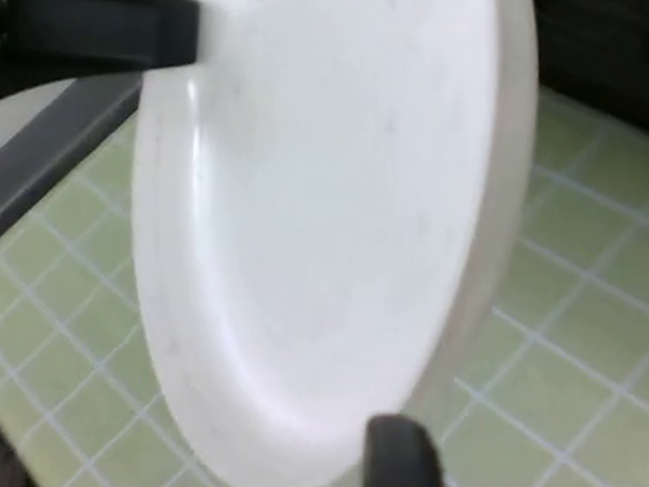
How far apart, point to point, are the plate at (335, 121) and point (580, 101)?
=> 0.314 metres
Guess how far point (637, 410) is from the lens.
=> 0.466 metres
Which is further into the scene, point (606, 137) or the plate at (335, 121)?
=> point (606, 137)
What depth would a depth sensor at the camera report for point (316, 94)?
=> 0.299 metres
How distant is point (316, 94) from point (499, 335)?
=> 0.245 metres
